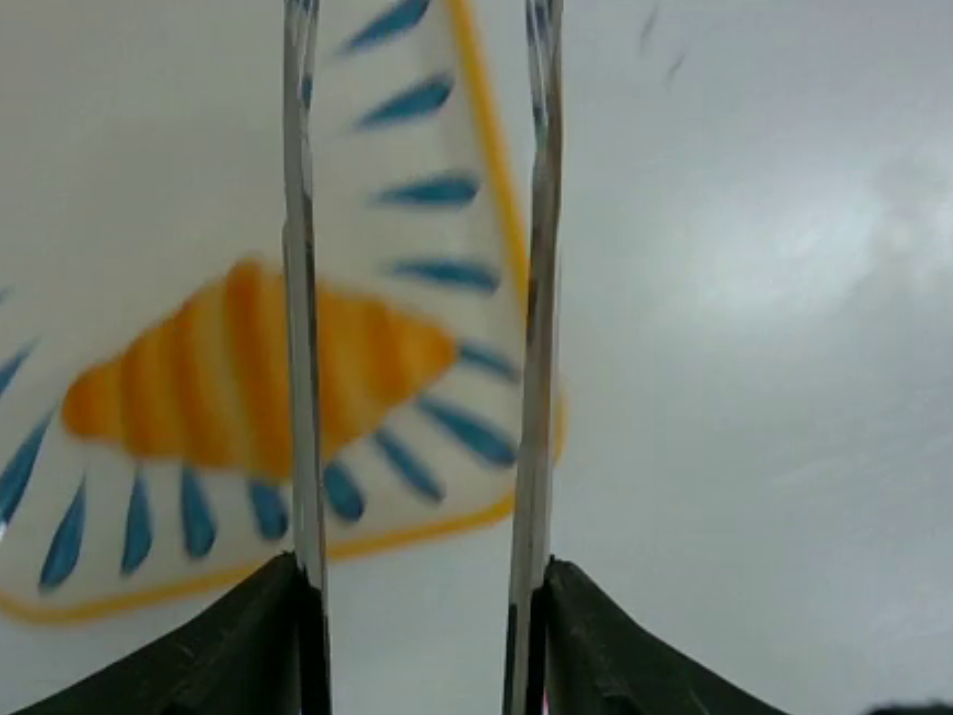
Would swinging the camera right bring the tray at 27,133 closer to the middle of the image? No.
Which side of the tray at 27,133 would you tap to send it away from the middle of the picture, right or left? Right.
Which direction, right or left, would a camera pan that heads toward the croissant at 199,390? Left.
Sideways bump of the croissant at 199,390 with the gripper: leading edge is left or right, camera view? Left.
